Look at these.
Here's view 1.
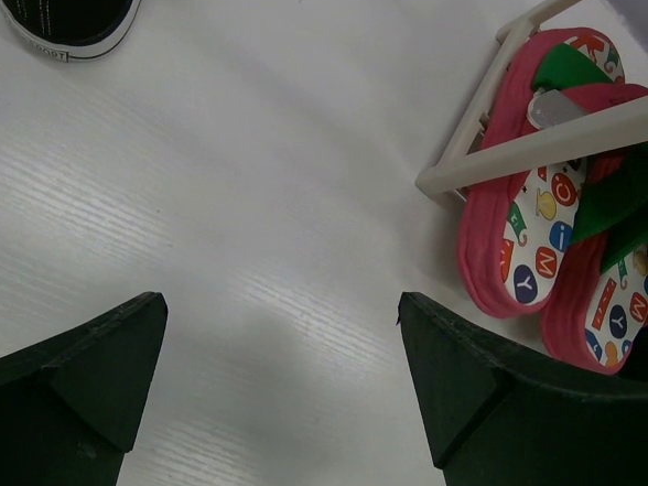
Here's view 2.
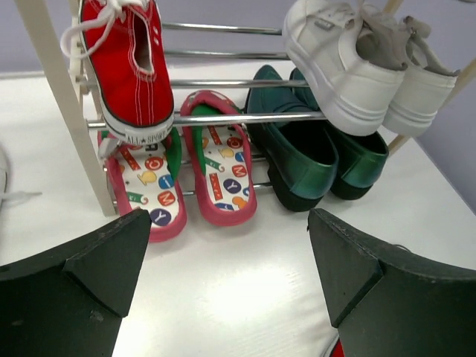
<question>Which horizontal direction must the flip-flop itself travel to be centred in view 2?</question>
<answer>right</answer>
